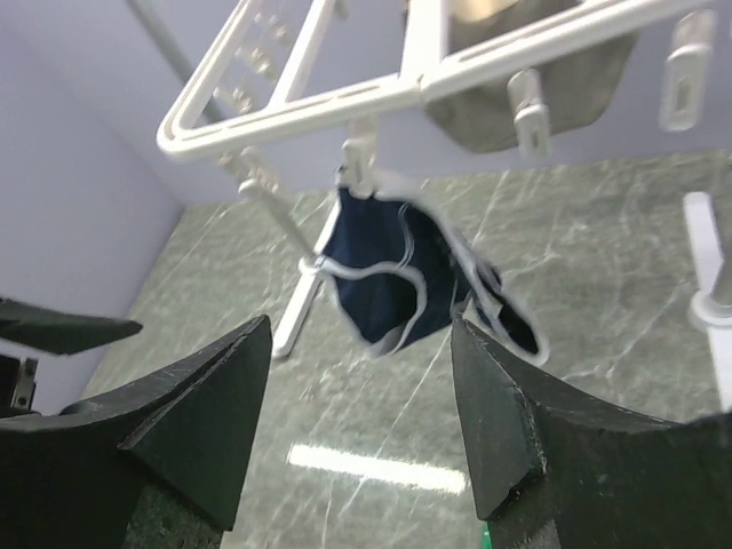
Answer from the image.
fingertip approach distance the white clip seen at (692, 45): 0.142 m
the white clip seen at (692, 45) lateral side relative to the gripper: right
